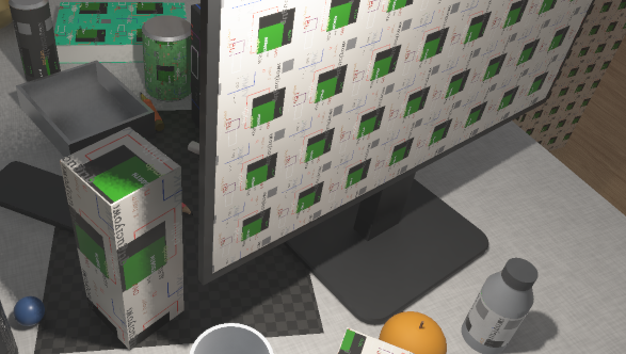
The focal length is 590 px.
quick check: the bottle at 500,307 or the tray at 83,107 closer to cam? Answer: the bottle
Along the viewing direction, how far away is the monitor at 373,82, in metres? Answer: ~0.501 m
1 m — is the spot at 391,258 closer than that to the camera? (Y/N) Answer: Y
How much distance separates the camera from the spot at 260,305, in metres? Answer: ~0.638 m
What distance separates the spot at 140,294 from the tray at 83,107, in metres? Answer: ~0.416 m
